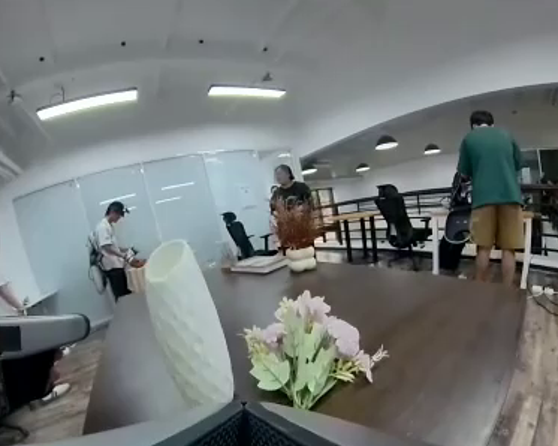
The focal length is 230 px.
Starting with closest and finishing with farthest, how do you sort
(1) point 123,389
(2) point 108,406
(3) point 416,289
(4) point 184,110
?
(2) point 108,406 < (1) point 123,389 < (3) point 416,289 < (4) point 184,110

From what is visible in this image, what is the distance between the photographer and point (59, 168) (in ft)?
8.589

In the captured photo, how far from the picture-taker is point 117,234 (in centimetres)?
299.0

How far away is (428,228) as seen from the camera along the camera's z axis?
2605 millimetres

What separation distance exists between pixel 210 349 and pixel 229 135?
4.506 meters

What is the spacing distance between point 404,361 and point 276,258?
29.09 inches

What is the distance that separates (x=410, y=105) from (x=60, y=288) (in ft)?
18.683

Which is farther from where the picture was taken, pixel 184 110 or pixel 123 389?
pixel 184 110

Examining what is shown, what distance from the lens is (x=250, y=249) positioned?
317.2 centimetres

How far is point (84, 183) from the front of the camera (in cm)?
281.6

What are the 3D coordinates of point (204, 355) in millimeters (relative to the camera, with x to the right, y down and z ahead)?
(-73, 128, 188)

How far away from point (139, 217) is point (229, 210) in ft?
5.072

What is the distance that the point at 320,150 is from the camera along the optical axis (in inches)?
182.12

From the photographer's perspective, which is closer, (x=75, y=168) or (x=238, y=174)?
(x=75, y=168)

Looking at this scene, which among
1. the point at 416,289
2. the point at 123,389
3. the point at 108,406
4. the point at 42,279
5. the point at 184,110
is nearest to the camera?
the point at 108,406

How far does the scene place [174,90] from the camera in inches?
140.31

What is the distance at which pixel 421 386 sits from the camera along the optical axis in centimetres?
18.8

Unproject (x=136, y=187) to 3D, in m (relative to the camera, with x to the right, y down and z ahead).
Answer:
(-2.194, -0.660, 3.248)

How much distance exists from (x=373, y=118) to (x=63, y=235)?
5.029 meters

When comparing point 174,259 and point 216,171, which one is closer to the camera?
point 174,259

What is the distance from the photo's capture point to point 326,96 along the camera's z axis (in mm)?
4170

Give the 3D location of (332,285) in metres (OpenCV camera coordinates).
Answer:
(0.147, 0.161, 0.589)

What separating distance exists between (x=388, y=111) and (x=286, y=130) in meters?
2.195
